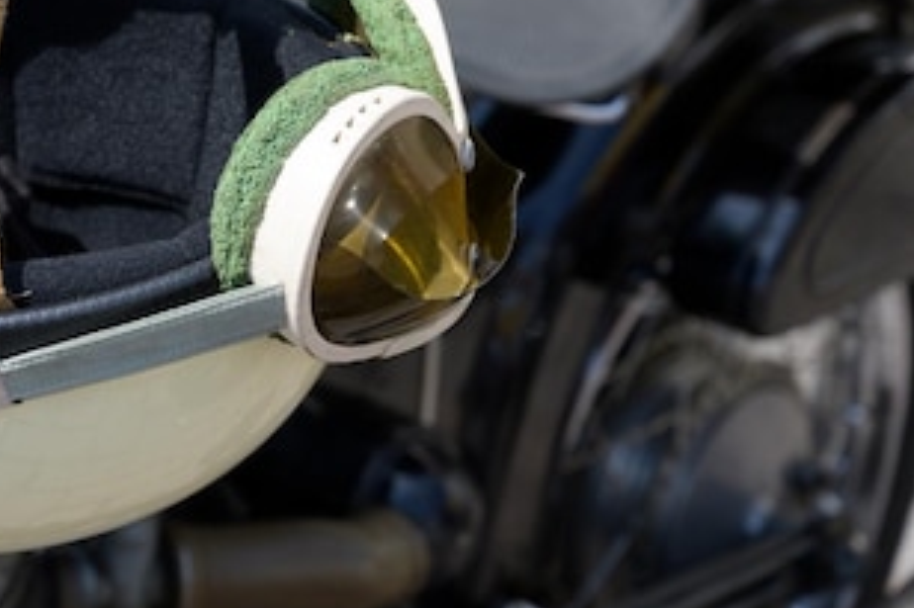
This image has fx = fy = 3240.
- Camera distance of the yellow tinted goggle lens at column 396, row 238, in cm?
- 105.5 cm
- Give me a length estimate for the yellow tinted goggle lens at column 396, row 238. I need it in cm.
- 7.6 cm
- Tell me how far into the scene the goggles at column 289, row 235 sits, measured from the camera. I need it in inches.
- 40.4 in
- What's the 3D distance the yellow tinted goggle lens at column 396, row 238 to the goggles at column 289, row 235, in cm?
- 4.6 cm
